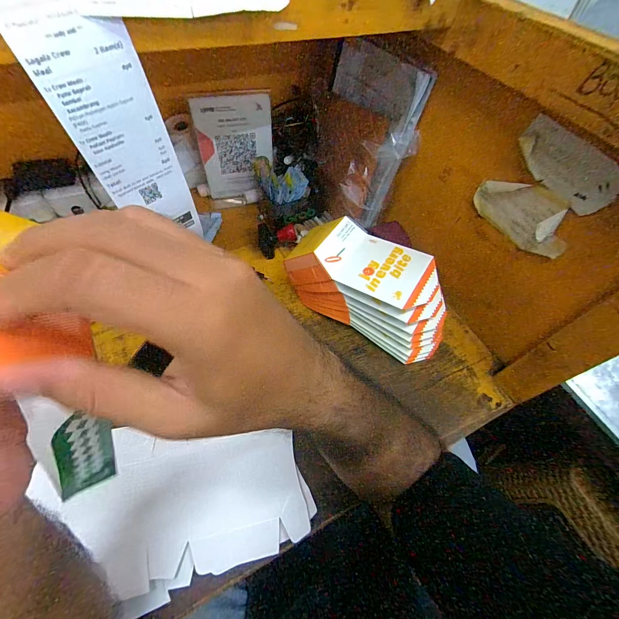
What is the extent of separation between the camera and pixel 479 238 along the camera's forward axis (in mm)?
475

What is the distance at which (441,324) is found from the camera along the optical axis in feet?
1.54

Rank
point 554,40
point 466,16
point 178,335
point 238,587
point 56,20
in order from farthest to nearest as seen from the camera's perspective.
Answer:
1. point 238,587
2. point 466,16
3. point 554,40
4. point 56,20
5. point 178,335

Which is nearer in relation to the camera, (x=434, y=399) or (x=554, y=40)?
(x=554, y=40)

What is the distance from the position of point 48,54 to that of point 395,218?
1.722 feet

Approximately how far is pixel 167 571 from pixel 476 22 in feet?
2.28

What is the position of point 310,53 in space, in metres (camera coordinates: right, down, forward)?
(0.001, -0.496, 0.599)

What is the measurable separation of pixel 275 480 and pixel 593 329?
1.389 feet

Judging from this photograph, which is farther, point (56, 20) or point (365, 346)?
point (365, 346)

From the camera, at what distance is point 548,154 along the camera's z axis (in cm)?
35.0

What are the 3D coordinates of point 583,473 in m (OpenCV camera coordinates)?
(0.515, 0.308, 0.581)

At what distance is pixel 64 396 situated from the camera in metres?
0.12

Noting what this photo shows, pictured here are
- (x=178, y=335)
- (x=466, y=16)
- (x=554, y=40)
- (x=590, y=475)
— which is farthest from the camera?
(x=590, y=475)

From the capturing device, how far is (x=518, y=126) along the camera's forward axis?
0.37m

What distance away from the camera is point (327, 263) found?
17.82 inches

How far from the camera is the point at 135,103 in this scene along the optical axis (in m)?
0.27

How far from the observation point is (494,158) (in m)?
0.40

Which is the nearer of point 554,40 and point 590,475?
point 554,40

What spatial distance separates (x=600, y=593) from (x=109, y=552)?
2.981ft

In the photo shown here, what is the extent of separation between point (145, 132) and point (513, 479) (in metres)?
0.99

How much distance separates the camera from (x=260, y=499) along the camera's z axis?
1.301ft

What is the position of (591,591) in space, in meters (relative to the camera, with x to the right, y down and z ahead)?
(0.583, 0.585, 0.639)

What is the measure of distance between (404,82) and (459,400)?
48.7cm
